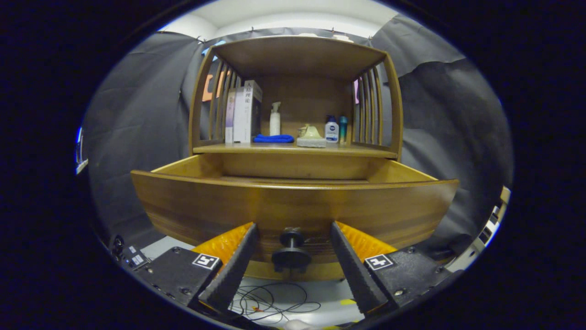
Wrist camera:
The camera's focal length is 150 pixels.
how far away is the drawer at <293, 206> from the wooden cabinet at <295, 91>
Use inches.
about 25.8 inches
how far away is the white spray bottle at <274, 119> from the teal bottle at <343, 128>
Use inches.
about 12.1 inches
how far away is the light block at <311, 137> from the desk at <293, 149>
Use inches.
about 2.5 inches
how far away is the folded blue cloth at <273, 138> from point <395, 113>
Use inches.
about 16.2 inches
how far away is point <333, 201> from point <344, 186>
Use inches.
about 0.8 inches
